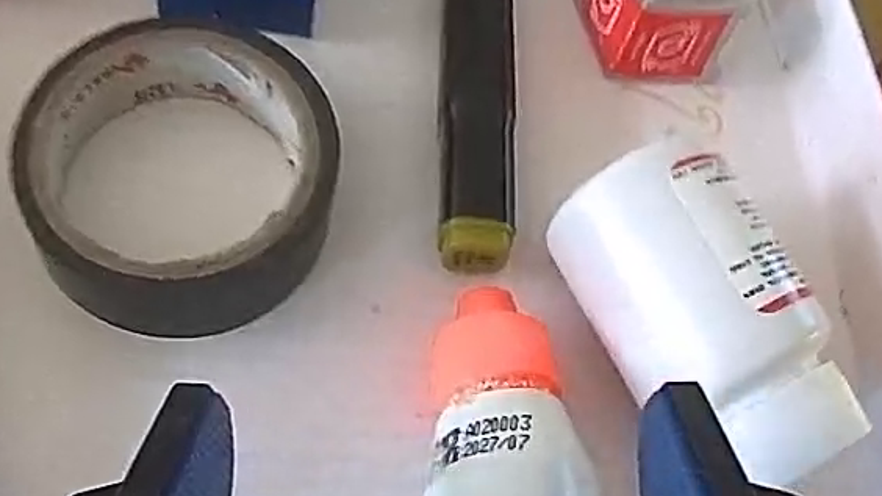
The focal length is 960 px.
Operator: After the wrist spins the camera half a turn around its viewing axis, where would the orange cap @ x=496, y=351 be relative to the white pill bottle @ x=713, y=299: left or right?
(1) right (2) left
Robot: 1
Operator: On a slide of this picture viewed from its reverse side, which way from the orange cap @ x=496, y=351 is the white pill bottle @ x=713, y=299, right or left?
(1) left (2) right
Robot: 1
